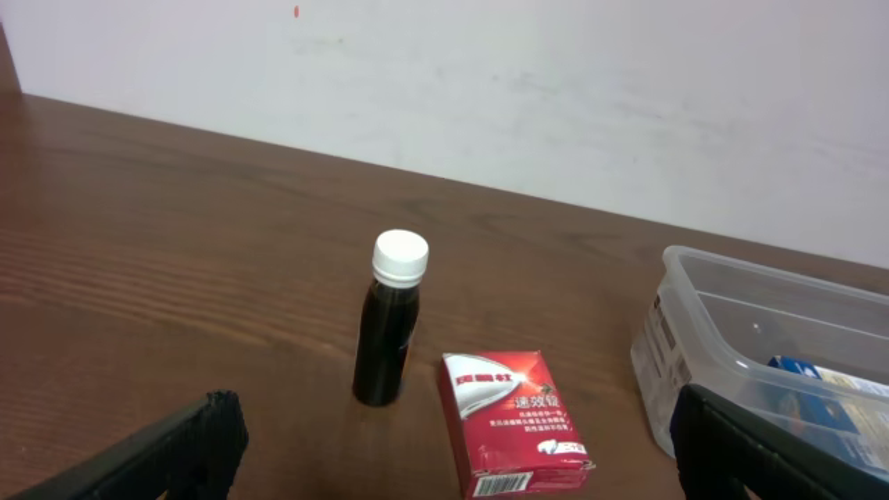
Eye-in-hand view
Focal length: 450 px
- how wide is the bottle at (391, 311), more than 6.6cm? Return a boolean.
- false
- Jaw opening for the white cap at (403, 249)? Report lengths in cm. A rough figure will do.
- about 3cm
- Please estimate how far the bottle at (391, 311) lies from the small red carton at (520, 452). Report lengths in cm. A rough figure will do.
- about 10cm
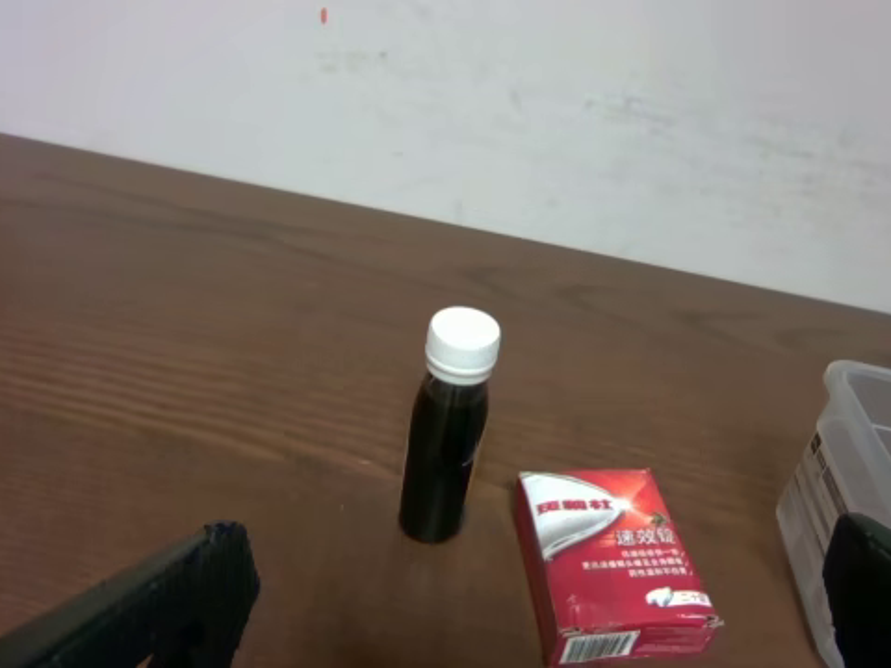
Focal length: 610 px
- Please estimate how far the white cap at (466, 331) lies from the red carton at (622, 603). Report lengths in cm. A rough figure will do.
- about 13cm
